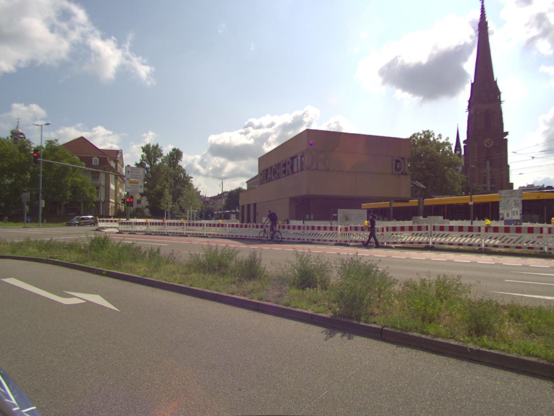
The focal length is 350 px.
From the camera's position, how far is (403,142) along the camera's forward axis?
27.5 m

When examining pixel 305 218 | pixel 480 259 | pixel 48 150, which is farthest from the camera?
pixel 48 150

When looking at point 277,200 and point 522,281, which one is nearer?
point 522,281

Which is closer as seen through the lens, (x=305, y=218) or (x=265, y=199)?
(x=305, y=218)

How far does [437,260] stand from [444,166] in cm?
7229

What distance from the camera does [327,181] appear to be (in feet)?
82.8

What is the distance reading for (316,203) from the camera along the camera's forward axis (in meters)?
28.8

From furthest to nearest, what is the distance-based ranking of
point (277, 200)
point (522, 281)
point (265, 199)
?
1. point (265, 199)
2. point (277, 200)
3. point (522, 281)

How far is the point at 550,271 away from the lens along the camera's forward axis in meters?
9.24

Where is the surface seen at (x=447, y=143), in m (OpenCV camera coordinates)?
(35.94, -13.24, 73.02)

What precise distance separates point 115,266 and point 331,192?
18230mm

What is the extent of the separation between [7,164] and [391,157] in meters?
83.9

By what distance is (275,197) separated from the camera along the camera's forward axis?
31.5 meters

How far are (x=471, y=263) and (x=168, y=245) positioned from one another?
1402 cm

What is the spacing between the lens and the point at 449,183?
73327mm

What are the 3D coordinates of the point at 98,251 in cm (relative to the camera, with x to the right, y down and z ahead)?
(-610, 144, 1176)

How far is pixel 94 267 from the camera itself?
919 centimetres

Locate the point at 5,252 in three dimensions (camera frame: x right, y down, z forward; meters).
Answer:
(-9.96, 1.60, 12.62)

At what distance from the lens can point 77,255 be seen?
1118 cm

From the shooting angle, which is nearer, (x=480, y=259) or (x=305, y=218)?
(x=480, y=259)

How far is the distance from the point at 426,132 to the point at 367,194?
199ft

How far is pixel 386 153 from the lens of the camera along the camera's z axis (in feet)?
88.7

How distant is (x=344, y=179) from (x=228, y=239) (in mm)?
9561
